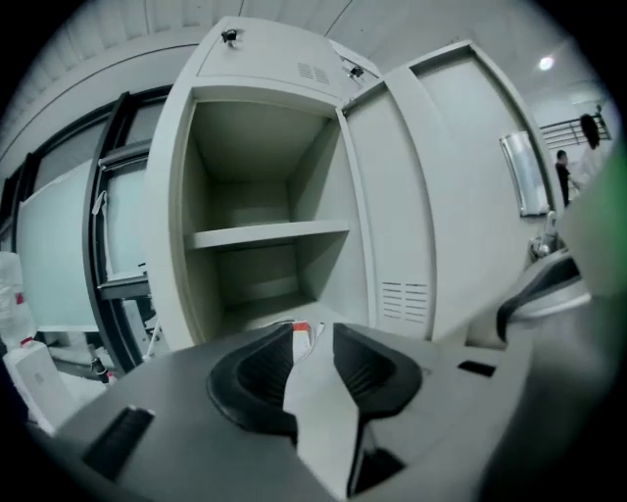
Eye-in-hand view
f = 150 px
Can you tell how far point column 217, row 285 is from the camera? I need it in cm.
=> Its depth is about 41.5 cm.
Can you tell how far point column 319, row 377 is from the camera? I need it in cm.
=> Its depth is about 17.5 cm.
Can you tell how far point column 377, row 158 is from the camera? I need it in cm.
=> Its depth is about 19.2 cm.
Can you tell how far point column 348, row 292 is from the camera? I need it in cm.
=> Its depth is about 30.4 cm.
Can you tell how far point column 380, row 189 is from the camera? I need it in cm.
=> Its depth is about 20.0 cm.
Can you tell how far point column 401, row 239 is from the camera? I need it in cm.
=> Its depth is about 18.7 cm.
